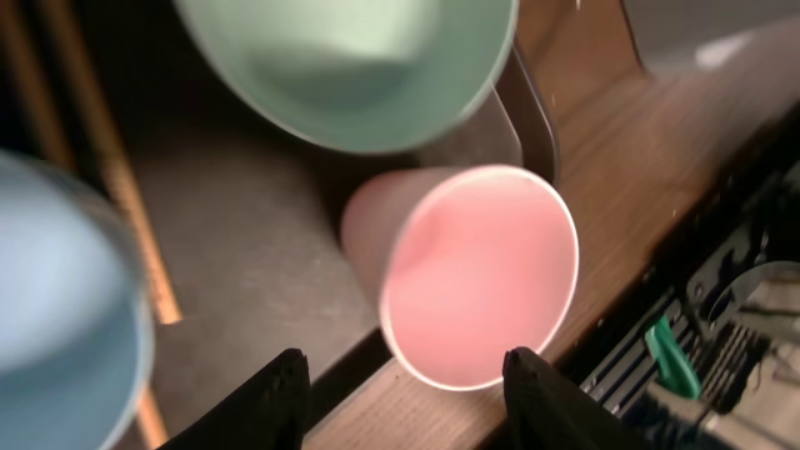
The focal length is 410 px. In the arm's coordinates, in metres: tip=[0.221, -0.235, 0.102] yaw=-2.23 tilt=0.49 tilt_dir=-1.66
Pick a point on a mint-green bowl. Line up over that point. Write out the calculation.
Mint-green bowl: at (368, 73)
Going straight down, the gripper lands at: (306, 253)
Error right in the image ≈ 0.030 m
Error up in the image ≈ 0.084 m
Image right, in the arm's axes = (cos(yaw), sin(yaw)) = (cos(-2.23), sin(-2.23)) = (-0.612, -0.790)
Image up, in the arm's axes = (-sin(yaw), cos(yaw)) = (0.790, -0.612)
Move = error right * image right + error up * image up = 0.030 * (-0.612, -0.790) + 0.084 * (0.790, -0.612) = (0.048, -0.075) m
Target = tip + move = (0.221, -0.235) + (0.048, -0.075) = (0.269, -0.310) m
Length of the move = sqrt(0.048^2 + (-0.075)^2) = 0.089 m
Lined up before the move (within 0.02 m)? 0.089 >= 0.02, so no
